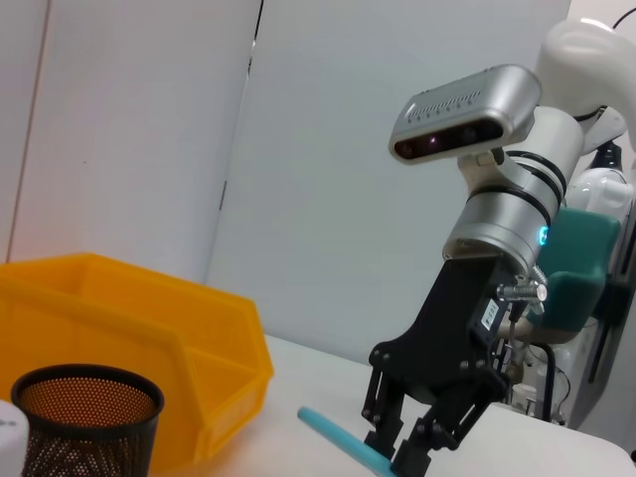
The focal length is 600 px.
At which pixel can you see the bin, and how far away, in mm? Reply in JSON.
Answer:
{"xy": [150, 339], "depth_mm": 444}

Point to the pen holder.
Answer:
(84, 418)

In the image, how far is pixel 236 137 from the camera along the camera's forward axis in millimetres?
880

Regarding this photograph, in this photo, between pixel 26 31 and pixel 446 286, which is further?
pixel 26 31

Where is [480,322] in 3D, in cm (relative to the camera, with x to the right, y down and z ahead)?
(10.3, 5.0, 37.0)

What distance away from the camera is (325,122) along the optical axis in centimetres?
84.8

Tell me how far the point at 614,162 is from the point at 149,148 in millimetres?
1767

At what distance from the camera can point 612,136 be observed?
6.490ft

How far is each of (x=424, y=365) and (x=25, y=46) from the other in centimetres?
37.9

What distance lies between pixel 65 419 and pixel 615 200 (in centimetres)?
182.3

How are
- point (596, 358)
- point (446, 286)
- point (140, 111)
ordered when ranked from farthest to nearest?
point (596, 358) → point (140, 111) → point (446, 286)

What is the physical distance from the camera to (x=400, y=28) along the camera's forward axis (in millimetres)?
813

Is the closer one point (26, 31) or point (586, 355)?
point (26, 31)

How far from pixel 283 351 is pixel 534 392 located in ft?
4.79

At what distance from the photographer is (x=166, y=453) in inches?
17.87

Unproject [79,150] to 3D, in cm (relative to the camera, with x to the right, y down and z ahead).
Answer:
(-21.3, -8.3, 56.1)

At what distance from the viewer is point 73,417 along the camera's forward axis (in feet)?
1.25

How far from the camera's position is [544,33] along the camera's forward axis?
2.544ft

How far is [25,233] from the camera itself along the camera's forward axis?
0.52m
